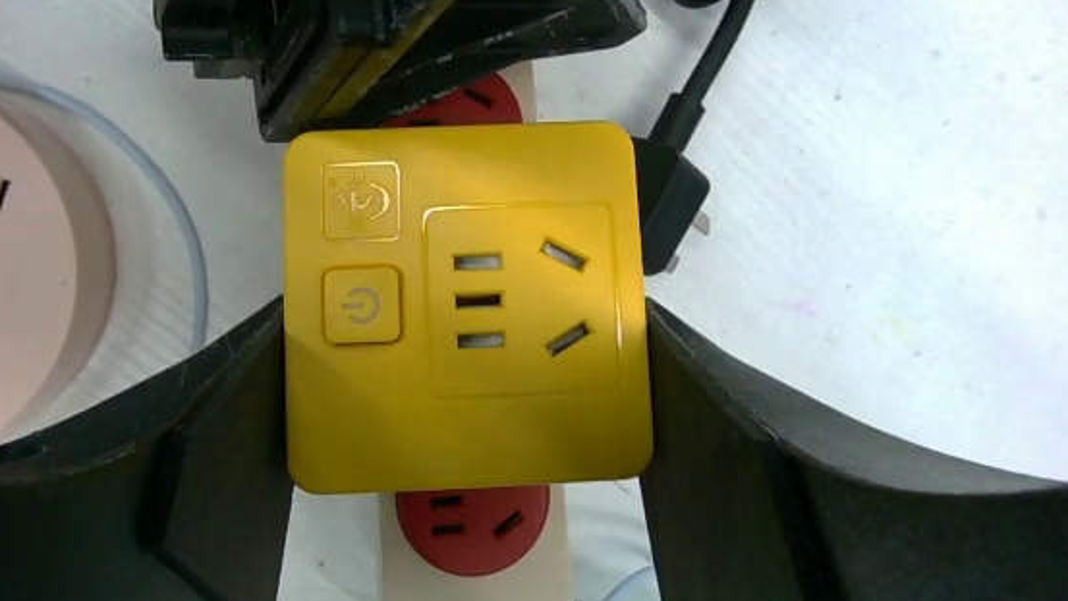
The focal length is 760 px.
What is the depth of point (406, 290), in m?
0.119
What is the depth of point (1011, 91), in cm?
26.5
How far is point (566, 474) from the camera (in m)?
0.119
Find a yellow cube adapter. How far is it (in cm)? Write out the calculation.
Location: (466, 283)
Opposite edges: (456, 128), (472, 485)
Span in pixels = sqrt((472 - 456)^2 + (485 - 128)^2) = 357 px
Actual span: about 5.6 cm
Depth = focal length * actual span / span in pixels = 760 * 5.6 / 357 = 11.9 cm
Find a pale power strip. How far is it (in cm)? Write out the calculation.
Location: (474, 592)
Opposite edges: (381, 588), (570, 579)
Span in pixels = sqrt((570 - 381)^2 + (588 - 579)^2) = 189 px
Actual span: about 4.3 cm
Depth = focal length * actual span / span in pixels = 760 * 4.3 / 189 = 17.3 cm
